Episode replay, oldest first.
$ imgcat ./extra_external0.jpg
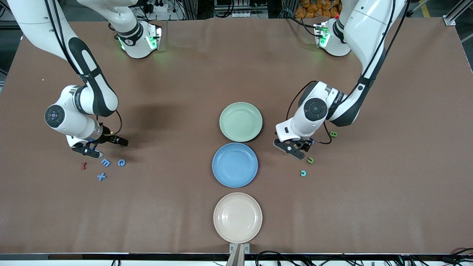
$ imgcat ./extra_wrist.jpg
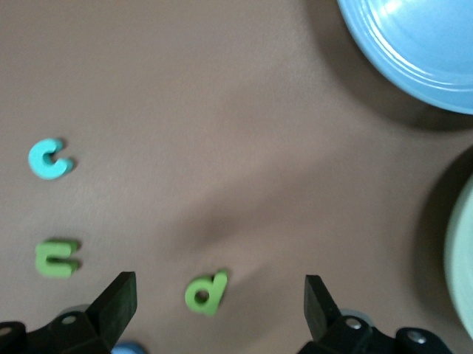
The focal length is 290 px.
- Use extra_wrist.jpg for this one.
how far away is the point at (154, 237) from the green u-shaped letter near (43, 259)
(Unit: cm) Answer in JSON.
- {"result_cm": 7.5}
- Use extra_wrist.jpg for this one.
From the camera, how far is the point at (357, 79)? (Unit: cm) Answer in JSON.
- {"result_cm": 19.0}
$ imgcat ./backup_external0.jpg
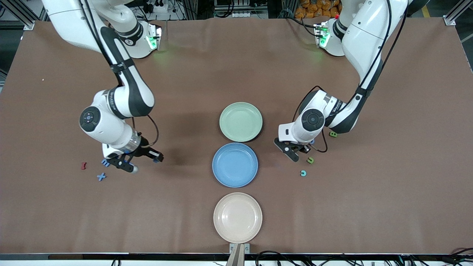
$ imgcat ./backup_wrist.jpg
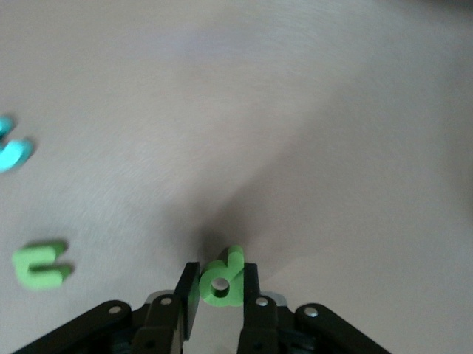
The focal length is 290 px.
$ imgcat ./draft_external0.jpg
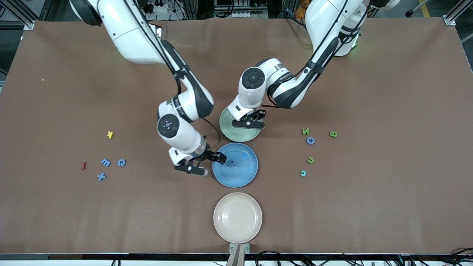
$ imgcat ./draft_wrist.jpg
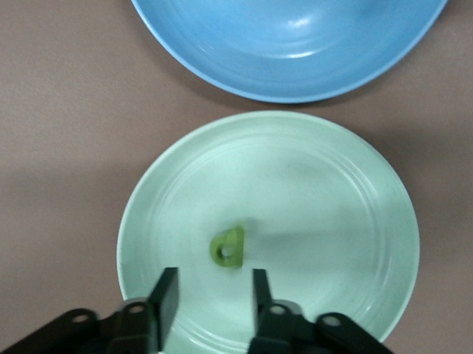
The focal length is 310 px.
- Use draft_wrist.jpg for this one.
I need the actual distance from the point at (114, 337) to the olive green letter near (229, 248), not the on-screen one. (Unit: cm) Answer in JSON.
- {"result_cm": 12.0}
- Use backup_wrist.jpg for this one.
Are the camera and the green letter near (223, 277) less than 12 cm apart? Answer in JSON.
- {"result": false}
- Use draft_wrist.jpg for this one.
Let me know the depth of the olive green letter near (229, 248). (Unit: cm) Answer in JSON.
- {"result_cm": 20.7}
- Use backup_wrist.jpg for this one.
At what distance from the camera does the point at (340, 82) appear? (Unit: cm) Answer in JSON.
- {"result_cm": 14.2}
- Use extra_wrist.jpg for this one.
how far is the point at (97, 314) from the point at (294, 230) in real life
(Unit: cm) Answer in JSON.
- {"result_cm": 13.1}
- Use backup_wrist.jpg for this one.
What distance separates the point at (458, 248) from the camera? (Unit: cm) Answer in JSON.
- {"result_cm": 16.3}
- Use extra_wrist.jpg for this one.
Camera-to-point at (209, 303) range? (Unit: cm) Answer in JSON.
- {"result_cm": 19.9}
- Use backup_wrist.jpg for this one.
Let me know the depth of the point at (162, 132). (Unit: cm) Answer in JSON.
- {"result_cm": 14.6}
